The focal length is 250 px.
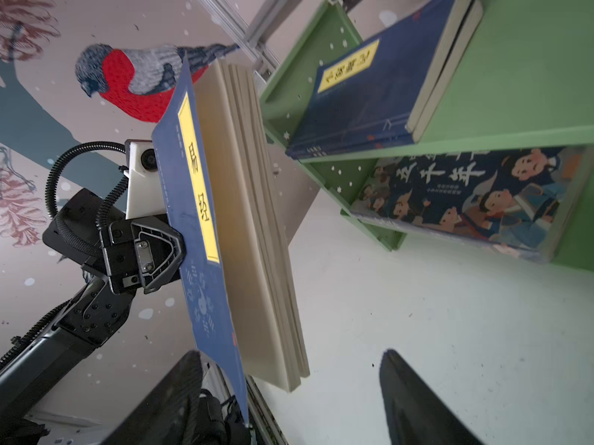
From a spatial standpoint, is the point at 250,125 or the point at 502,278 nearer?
the point at 250,125

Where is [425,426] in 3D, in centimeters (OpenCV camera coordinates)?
(3.3, 4.9, 6.5)

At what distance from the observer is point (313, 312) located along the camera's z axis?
56.5 cm

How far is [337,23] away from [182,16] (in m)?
0.501

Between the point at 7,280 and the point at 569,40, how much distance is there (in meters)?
0.889

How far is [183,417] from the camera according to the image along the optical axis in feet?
0.259

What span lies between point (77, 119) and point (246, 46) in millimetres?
457

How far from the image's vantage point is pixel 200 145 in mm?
136

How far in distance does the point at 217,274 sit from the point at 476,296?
37.0 centimetres

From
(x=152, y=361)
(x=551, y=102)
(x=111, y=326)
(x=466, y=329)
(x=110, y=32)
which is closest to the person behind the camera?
(x=551, y=102)

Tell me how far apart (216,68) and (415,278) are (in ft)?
1.391

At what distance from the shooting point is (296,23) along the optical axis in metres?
0.606

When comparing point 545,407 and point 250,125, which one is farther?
point 545,407

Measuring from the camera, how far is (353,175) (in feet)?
1.368

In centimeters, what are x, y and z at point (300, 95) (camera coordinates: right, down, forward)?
(0.5, -16.7, 34.8)

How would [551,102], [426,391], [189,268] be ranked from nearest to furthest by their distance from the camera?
[426,391], [551,102], [189,268]

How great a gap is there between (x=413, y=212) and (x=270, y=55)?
0.641 meters

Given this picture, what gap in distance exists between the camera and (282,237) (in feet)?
0.511

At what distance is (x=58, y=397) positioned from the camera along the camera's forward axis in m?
0.591

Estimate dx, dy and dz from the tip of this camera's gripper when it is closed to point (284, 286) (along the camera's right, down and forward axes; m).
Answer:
(-0.005, -0.012, 0.061)

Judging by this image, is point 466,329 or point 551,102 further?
point 466,329

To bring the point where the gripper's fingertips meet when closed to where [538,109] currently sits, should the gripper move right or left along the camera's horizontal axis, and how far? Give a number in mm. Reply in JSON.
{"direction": "right", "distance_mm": 132}

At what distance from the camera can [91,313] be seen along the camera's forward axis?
0.294 m

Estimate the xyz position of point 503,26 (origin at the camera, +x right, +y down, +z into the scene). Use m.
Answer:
(0.152, -0.136, 0.186)

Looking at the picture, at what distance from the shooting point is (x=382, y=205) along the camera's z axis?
35.9 cm

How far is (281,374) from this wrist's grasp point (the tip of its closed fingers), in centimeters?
7.5

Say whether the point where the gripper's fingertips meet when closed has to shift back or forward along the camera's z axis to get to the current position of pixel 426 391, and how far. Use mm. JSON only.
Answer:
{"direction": "back", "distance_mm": 21}
